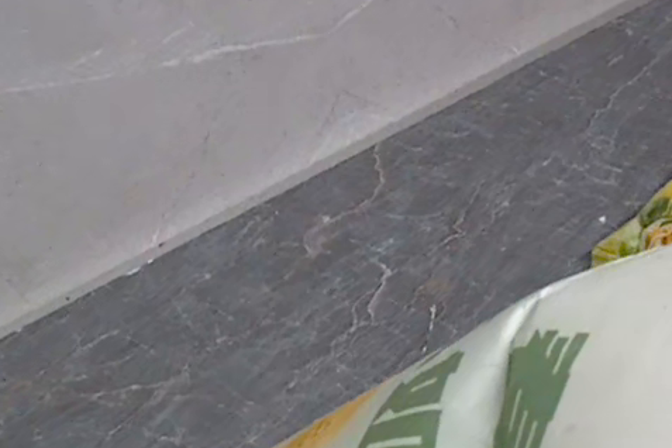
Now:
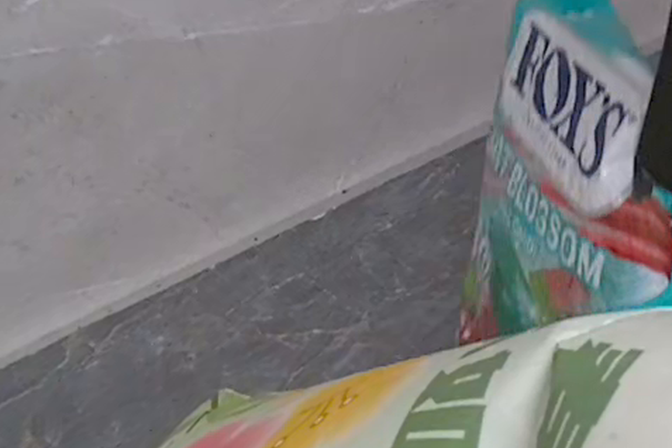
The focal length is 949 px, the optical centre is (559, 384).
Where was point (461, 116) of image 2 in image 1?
[278, 163]
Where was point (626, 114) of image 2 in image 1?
moved
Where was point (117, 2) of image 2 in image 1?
out of view
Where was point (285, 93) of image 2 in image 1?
[88, 149]
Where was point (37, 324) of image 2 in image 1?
out of view
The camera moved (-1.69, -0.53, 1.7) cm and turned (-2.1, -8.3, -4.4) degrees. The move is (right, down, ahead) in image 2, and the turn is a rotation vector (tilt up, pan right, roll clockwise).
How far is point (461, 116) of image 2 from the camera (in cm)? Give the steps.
In image 1: (278, 163)
Lens distortion: small, but non-square pixels can throw off triangulation
Estimated depth: about 58.5 cm
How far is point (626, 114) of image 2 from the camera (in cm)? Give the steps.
In image 1: it moved, so can't triangulate
Estimated depth: about 24.9 cm
